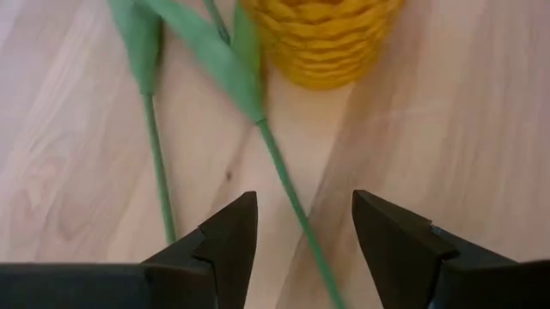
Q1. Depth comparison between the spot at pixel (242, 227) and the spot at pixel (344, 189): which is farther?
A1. The spot at pixel (344, 189)

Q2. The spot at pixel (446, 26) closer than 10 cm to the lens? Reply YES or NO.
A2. NO

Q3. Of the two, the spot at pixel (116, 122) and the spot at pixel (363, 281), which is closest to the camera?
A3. The spot at pixel (363, 281)

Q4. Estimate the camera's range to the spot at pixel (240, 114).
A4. 15.8 cm

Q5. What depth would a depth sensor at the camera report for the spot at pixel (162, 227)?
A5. 15.3 cm

